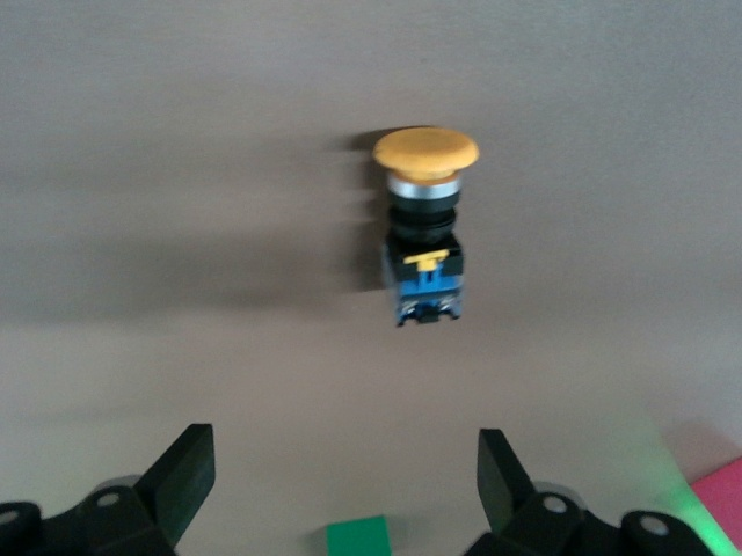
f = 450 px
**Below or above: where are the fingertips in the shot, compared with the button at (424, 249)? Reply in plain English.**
In the shot, the fingertips are below the button at (424, 249).

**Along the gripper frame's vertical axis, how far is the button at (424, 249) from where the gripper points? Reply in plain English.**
For the arm to point straight at the button at (424, 249), its up/down shift in the tool frame is 2.9in up.

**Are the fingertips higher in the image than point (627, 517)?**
Yes.

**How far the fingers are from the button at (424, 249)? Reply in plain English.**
Right now, the button at (424, 249) is 3.3in from the gripper tips.

